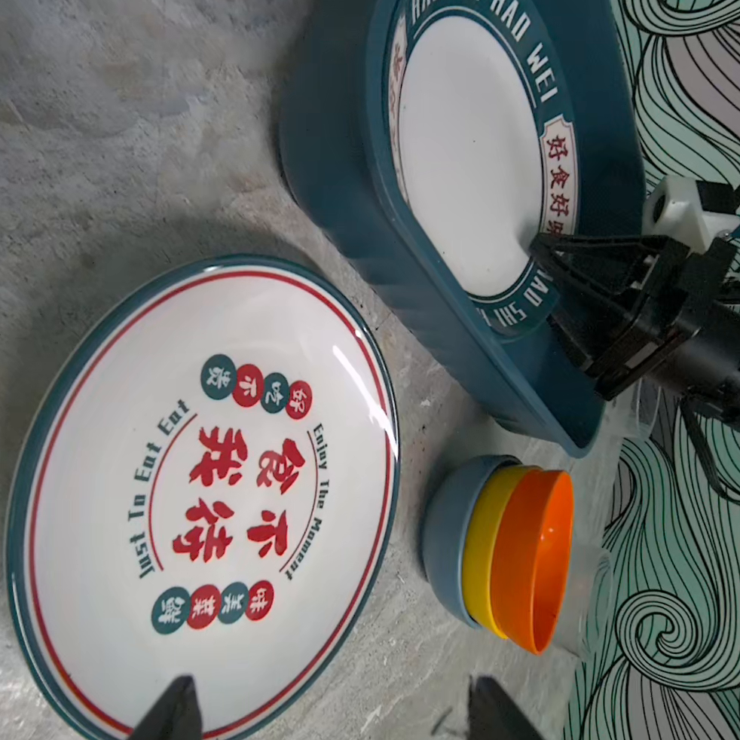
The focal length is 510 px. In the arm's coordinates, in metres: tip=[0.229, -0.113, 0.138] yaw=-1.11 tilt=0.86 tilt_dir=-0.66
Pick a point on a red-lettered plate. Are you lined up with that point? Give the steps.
Red-lettered plate: at (201, 511)
Where the gripper would land if it went straight down: (78, 537)
Error right in the picture ≈ 0.055 m
Error up in the picture ≈ -0.006 m, after correcting for the viewing angle (in raw pixels, the point is above the landing spot)
Picture right, in the arm's axes = (cos(yaw), sin(yaw)) = (cos(-1.11), sin(-1.11)) = (0.445, -0.896)
Picture up, in the arm's axes = (-sin(yaw), cos(yaw)) = (0.896, 0.445)
Move = error right × picture right + error up × picture up = 0.055 × (0.445, -0.896) + (-0.006) × (0.896, 0.445) = (0.019, -0.052) m
New position = tip + move = (0.229, -0.113) + (0.019, -0.052) = (0.248, -0.165) m
Length of the move = √(0.019² + (-0.052)²) = 0.055 m
Lined up (within 0.02 m)? 0.055 ≥ 0.02, so no
